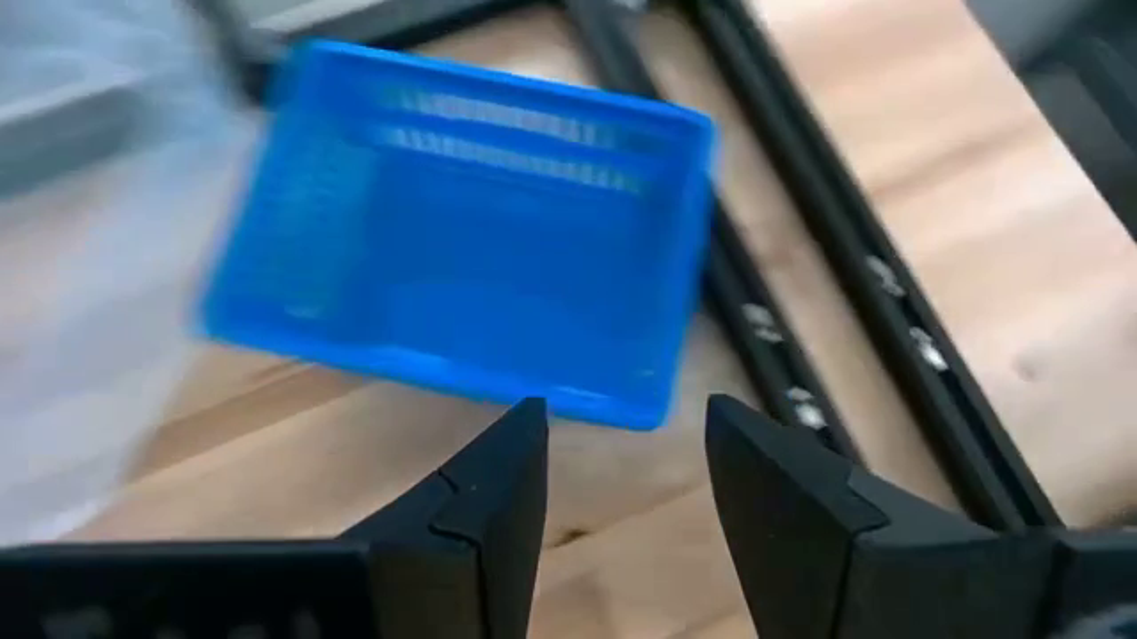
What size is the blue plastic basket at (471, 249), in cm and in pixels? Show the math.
Actual size ~ 16.6 cm
Edges: (255, 183), (696, 277)
Apparent size = sqrt((696 - 255)**2 + (277 - 183)**2) = 451 px
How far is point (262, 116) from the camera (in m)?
0.273
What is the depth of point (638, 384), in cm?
24.0
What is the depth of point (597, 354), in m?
0.246
